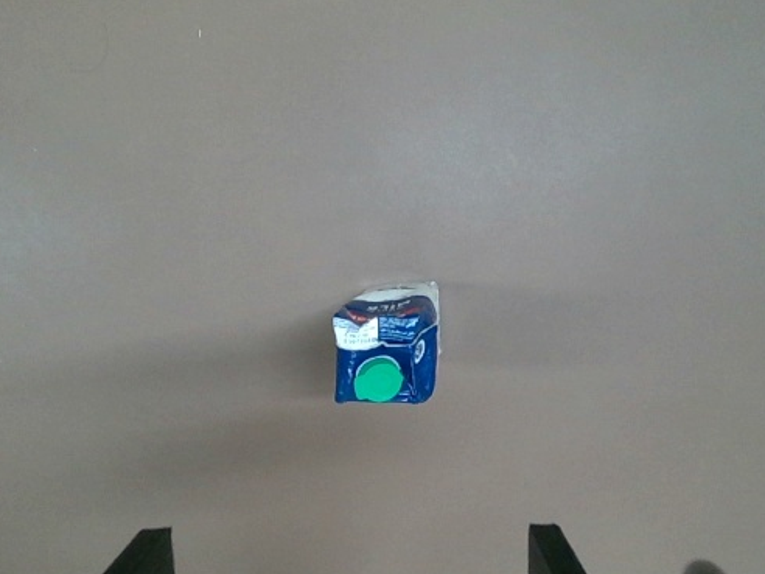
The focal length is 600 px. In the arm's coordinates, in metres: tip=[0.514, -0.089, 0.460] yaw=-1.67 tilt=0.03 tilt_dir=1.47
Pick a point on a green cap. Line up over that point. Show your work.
Green cap: pixel (378, 377)
Going straight down, the gripper lands at: (383, 359)
Offset right in the image ≈ -0.004 m
Offset up in the image ≈ -0.013 m
Image right, in the arm's axes = (cos(yaw), sin(yaw)) = (cos(-1.67), sin(-1.67)) = (-0.099, -0.995)
Image up, in the arm's axes = (-sin(yaw), cos(yaw)) = (0.995, -0.099)
Move = offset right · image right + offset up · image up = -0.004 · (-0.099, -0.995) + (-0.013) · (0.995, -0.099) = (-0.013, 0.005) m
Target = tip + move = (0.514, -0.089) + (-0.013, 0.005) = (0.501, -0.084) m
Length of the move = √((-0.013)² + 0.005²) = 0.014 m
Lined up already (within 0.02 m)? 0.014 < 0.02, so yes
